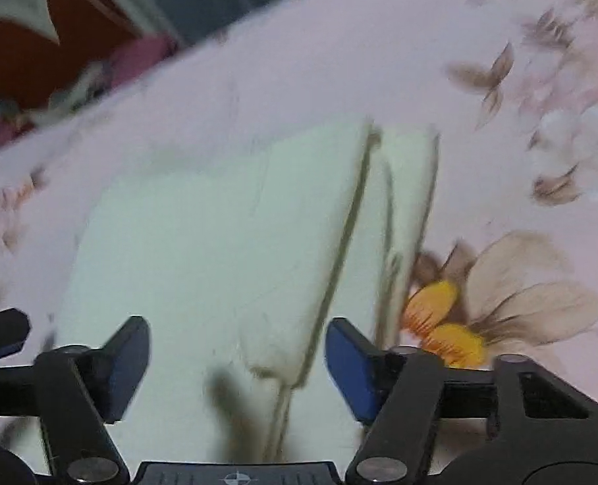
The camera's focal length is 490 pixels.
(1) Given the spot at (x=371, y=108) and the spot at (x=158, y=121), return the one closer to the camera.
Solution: spot at (x=371, y=108)
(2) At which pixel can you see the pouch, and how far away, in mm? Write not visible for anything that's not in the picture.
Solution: not visible
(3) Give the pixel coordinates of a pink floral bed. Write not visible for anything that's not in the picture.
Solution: (x=568, y=5)
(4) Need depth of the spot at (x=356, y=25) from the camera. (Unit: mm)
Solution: 383
